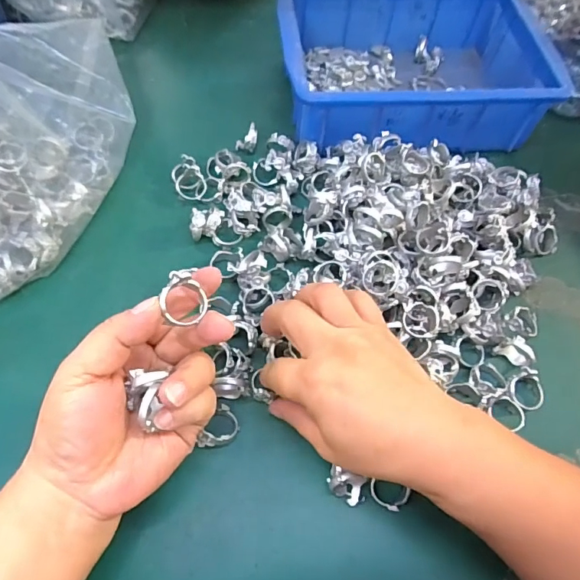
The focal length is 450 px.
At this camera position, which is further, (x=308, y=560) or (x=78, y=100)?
(x=78, y=100)

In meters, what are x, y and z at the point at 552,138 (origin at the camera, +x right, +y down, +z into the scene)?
(0.268, -0.155, 0.467)

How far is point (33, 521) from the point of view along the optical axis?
200 mm

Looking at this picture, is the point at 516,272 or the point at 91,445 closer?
the point at 91,445

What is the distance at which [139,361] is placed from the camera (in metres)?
0.245

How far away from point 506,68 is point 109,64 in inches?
15.29

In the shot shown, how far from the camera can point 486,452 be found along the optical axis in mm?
225

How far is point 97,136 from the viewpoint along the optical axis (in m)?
0.399

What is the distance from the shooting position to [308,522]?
273mm

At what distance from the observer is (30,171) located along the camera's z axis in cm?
35.5

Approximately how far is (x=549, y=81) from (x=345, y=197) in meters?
0.223

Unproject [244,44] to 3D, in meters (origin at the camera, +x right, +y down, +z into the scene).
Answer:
(-0.052, -0.279, 0.519)

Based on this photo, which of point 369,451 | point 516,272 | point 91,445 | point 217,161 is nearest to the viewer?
point 91,445

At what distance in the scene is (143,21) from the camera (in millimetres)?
523

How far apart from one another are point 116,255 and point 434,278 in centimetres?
25.2

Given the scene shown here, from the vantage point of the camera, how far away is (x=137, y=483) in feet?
0.716

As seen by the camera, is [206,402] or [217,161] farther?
[217,161]

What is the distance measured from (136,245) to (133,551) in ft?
0.742

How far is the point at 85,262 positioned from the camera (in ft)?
1.189

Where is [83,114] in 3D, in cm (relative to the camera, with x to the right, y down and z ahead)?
(-18.0, -15.2, 39.2)

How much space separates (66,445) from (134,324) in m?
0.062

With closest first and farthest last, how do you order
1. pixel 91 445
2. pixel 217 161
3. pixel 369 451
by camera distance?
pixel 91 445 < pixel 369 451 < pixel 217 161

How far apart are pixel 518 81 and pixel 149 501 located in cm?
49.2
